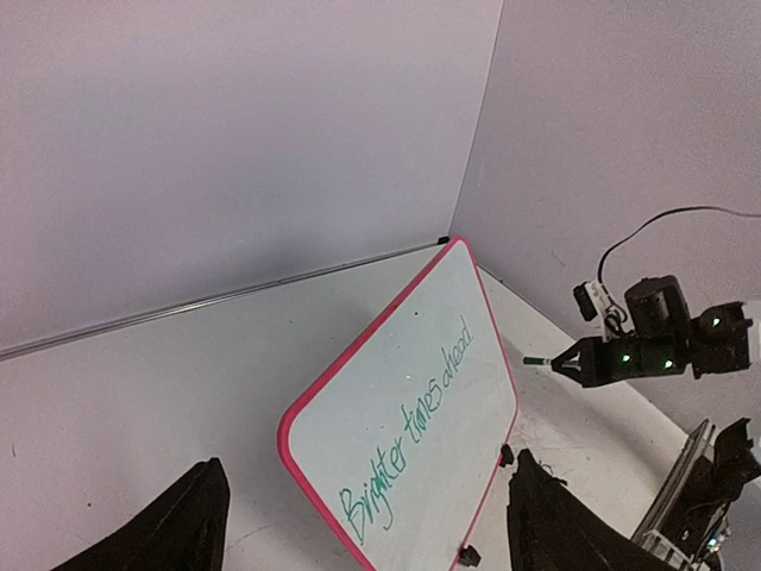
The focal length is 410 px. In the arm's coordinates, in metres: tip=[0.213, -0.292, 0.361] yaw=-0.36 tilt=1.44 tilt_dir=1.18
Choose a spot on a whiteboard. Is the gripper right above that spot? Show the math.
Whiteboard: at (392, 440)
Where the gripper would land: below the picture
Error right in the picture ~ 0.049 m
Error up in the picture ~ 0.136 m
Picture right, in the arm's axes = (cos(yaw), sin(yaw)) = (cos(-0.36), sin(-0.36)) = (0.936, -0.352)
Picture up, in the arm's axes = (-sin(yaw), cos(yaw)) = (0.352, 0.936)
Move = error right * picture right + error up * picture up = 0.049 * (0.936, -0.352) + 0.136 * (0.352, 0.936) = (0.094, 0.110) m
New position = tip + move = (0.213, -0.292) + (0.094, 0.110) = (0.307, -0.182) m
Length of the move = sqrt(0.094**2 + 0.110**2) = 0.145 m
Lined up (within 0.02 m)? 0.145 >= 0.02, so no
